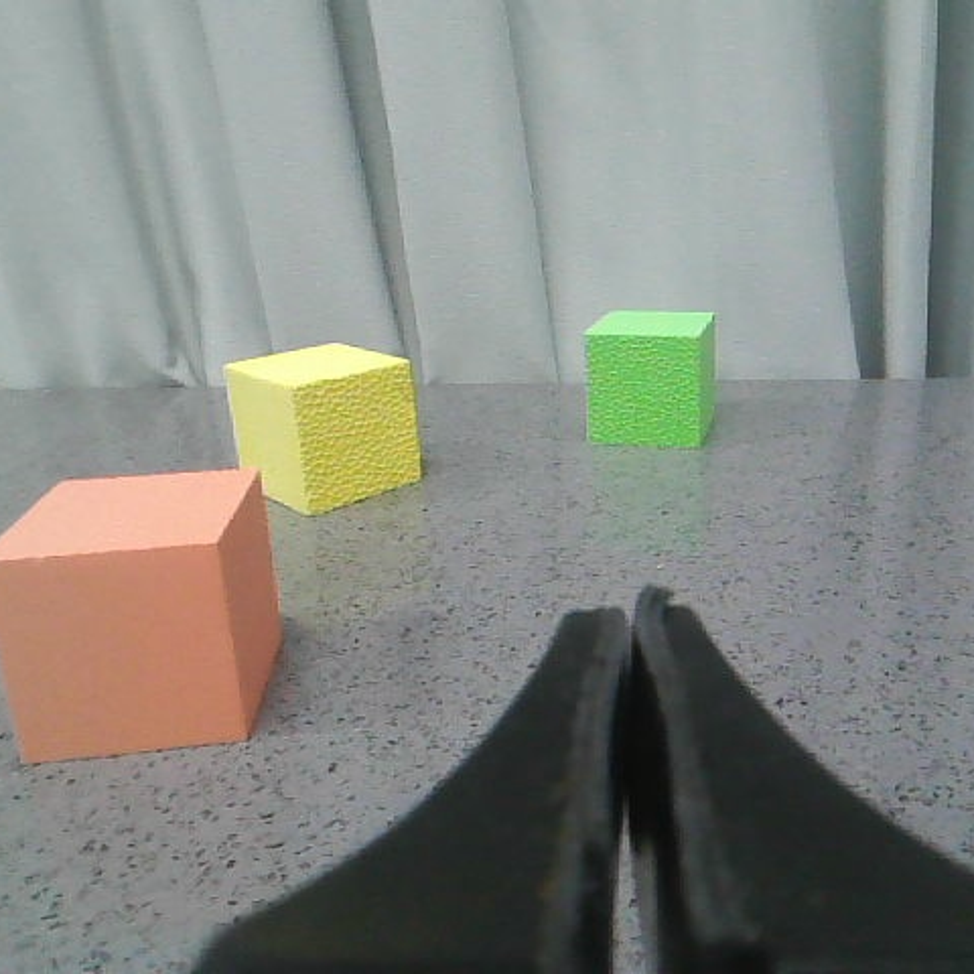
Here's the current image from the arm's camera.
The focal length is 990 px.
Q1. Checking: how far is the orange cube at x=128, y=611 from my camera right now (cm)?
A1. Depth: 26.8 centimetres.

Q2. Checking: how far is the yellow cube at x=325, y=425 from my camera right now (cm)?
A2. Depth: 44.0 centimetres.

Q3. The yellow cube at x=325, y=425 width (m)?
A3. Something like 0.086 metres.

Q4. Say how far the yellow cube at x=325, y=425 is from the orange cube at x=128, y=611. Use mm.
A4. Close to 179 millimetres.

